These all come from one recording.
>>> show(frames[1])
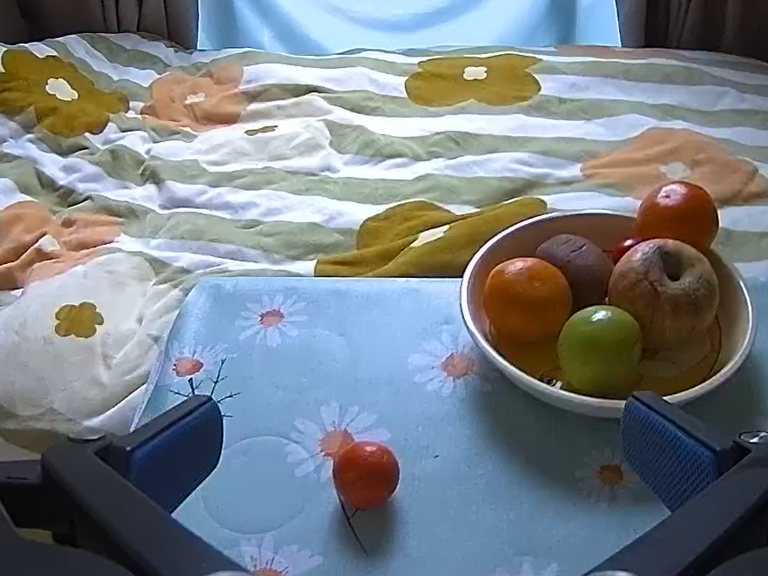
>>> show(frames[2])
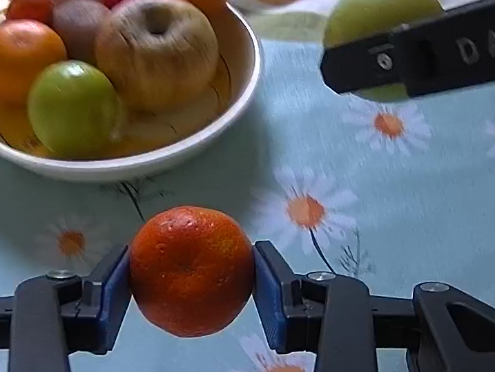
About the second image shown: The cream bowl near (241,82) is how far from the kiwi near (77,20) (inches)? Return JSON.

{"result_in": 4.8}

